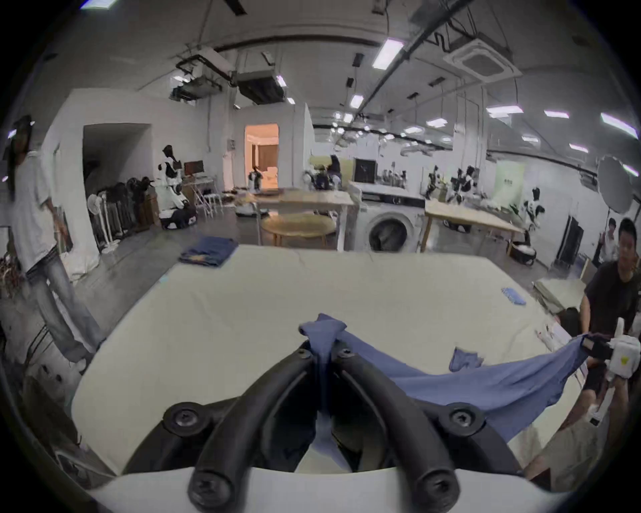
**Question:** Find the depth of pixel (195, 315). Answer in a sentence.
**Answer:** The scene depth at pixel (195, 315) is 0.52 m.

**Question:** If I'm looking through this camera, how far away is pixel (474, 196)? Answer in a sentence.
**Answer:** In this image, the depth of pixel (474, 196) is roughly 3.27 m.

**Question:** How far do you reckon pixel (467, 239) is from pixel (360, 162)? Answer in a sentence.
**Answer:** The Euclidean distance from pixel (467, 239) to pixel (360, 162) measures 5.57 m.

**Question:** What is the distance between pixel (195, 315) and pixel (474, 196), measured point to point? Answer in a sentence.
**Answer:** The direct distance between pixel (195, 315) and pixel (474, 196) works out to 5.04 m.

**Question:** Estimate depth: pixel (471, 158). Answer in a sentence.
**Answer:** Along the camera's viewing axis, pixel (471, 158) is 4.52 m out.

**Question:** Camera-to-pixel (451, 200) range? Answer in a sentence.
**Answer:** The range from the camera to pixel (451, 200) is 4.30 m.

**Question:** Distance to pixel (360, 162) exceeds distance to pixel (197, 306) by how much? Answer in a sentence.
**Answer:** In this image, pixel (360, 162) is behind pixel (197, 306) by roughly 6.73 m.

**Question:** How far away does pixel (467, 239) sit from the point where this was shot? Answer in a sentence.
**Answer:** The range from the camera to pixel (467, 239) is 3.29 m.

